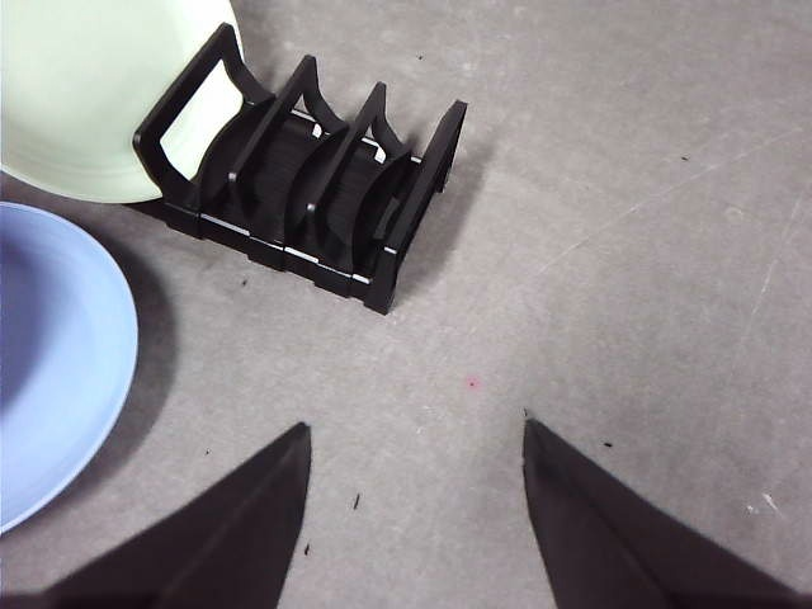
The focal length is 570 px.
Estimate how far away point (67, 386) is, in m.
0.324
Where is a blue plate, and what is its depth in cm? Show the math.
Pixel: (69, 326)
Edges: (68, 222), (68, 484)
Apparent span = 484 − 222 = 262 px
Real span ≈ 15.0 cm
Depth = focal length × real span / apparent span = 570 × 15.0 / 262 = 32.6 cm
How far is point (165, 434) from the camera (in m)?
0.323
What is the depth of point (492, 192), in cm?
41.8
